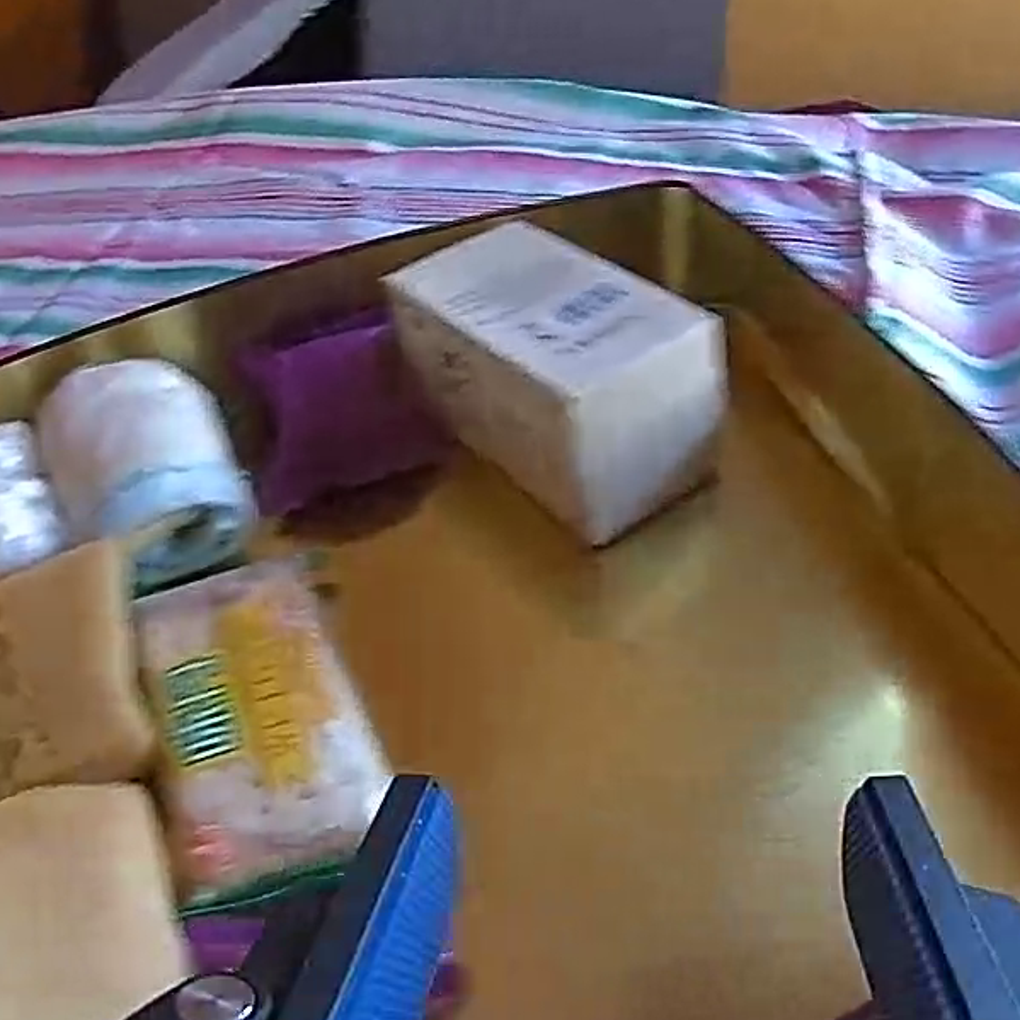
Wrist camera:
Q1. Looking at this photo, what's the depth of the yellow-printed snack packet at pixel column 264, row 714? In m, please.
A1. 0.231 m or so.

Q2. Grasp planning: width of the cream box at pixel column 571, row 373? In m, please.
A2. I'd put it at 0.069 m.

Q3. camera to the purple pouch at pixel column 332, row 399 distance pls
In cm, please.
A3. 30.7 cm from the camera.

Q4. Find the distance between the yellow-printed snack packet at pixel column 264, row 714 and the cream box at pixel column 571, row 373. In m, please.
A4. That's roughly 0.113 m.

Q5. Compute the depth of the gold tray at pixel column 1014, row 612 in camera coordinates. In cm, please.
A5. 26.1 cm or so.

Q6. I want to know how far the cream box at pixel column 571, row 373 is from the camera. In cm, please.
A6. Around 26.1 cm.

